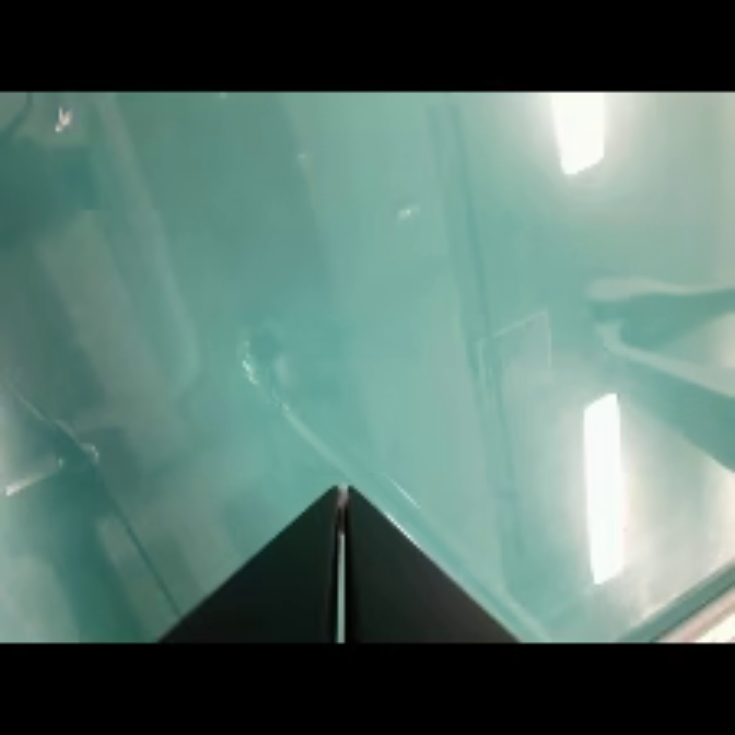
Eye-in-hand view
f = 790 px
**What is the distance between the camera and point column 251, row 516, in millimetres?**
Approx. 359 millimetres.

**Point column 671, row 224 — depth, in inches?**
Approx. 15.6 inches.

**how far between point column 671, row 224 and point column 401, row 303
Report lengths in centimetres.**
Approx. 15.5 centimetres.

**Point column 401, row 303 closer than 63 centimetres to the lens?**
Yes.

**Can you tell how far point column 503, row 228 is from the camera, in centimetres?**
Approx. 35.4 centimetres.

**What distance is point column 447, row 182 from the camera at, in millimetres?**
Approx. 332 millimetres.

